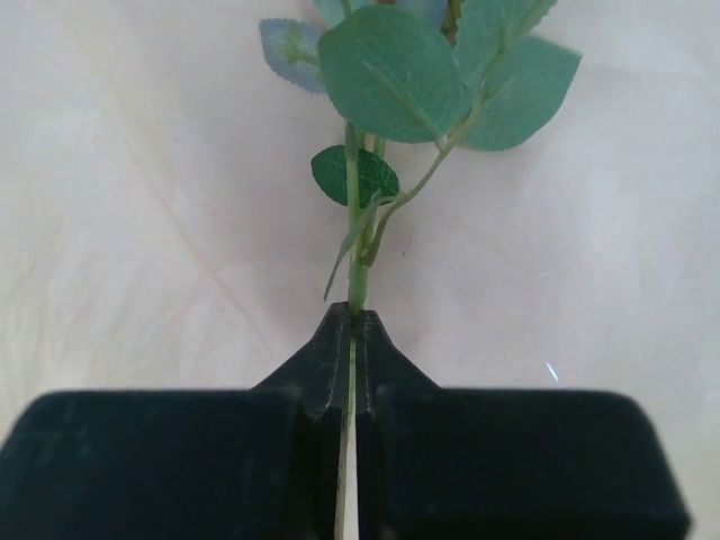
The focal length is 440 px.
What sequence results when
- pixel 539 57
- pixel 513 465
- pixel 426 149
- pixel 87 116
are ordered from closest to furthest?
1. pixel 513 465
2. pixel 539 57
3. pixel 426 149
4. pixel 87 116

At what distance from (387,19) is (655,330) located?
127 millimetres

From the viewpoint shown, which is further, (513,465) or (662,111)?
(662,111)

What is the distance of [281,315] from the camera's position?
169mm

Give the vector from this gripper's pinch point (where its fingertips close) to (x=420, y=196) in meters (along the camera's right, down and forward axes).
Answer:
(0.022, -0.042, -0.002)

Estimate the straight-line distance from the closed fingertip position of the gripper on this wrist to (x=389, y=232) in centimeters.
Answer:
3.3

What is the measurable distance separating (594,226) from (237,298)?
12.8cm

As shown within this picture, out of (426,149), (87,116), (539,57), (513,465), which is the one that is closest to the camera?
(513,465)

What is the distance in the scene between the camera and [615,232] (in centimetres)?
13.8

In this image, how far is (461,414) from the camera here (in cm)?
3.4

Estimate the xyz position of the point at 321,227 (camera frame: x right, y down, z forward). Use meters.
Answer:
(-0.014, -0.015, 0.157)

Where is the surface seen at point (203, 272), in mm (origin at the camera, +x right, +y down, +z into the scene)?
(-62, 1, 171)

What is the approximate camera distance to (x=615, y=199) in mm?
136

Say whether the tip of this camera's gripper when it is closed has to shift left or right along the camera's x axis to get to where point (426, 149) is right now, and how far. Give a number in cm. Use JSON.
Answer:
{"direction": "right", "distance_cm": 2.4}

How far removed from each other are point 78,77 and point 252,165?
0.074 meters

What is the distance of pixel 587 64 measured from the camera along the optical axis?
0.129 meters

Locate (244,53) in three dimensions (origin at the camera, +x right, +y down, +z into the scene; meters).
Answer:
(-0.039, -0.073, 0.148)

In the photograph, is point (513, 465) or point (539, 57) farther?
point (539, 57)

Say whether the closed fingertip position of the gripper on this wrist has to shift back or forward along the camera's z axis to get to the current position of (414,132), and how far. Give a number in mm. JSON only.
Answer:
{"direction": "back", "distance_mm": 28}

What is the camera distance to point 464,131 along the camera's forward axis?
131 millimetres

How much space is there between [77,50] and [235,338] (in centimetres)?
12.1

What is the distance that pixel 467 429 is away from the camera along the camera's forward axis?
33mm

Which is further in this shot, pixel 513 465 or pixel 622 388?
pixel 622 388

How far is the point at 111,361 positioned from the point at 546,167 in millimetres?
189

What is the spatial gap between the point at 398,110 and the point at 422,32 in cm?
1.9

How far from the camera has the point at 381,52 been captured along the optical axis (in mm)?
110

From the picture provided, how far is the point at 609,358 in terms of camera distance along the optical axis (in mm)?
149
